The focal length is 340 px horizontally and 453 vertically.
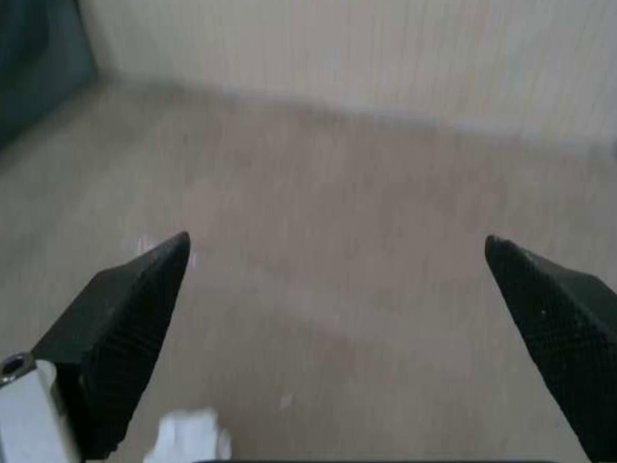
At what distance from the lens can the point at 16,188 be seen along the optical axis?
22.24 inches

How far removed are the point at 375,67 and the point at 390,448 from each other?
548 millimetres

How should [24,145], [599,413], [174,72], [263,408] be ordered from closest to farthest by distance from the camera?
1. [599,413]
2. [263,408]
3. [24,145]
4. [174,72]

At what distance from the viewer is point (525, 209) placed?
0.51 metres

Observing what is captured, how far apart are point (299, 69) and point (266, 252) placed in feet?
1.33

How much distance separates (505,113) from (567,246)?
0.25 metres

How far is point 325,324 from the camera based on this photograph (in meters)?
0.41

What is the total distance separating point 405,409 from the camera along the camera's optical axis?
35.1cm

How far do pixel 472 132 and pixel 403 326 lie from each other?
1.222 feet

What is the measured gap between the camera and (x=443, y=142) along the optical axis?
0.62 m

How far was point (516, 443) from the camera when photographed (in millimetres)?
331

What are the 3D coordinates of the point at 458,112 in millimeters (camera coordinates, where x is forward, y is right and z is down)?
(658, 287, -171)

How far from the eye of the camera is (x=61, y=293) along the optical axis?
1.434 feet

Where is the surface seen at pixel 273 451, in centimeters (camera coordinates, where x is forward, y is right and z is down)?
(33.2, -3.4, 16.1)

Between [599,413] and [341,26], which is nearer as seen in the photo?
[599,413]

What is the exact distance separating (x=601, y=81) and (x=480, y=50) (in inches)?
7.97

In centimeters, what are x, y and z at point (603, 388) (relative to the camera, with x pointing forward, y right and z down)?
(7.4, 6.4, 2.6)

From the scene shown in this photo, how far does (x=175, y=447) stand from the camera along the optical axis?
1.023 ft

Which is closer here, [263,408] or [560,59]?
[263,408]

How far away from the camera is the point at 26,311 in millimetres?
422

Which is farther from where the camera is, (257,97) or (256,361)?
(257,97)

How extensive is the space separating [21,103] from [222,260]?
579 millimetres

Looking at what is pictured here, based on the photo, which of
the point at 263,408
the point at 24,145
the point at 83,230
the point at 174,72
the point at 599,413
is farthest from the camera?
the point at 174,72
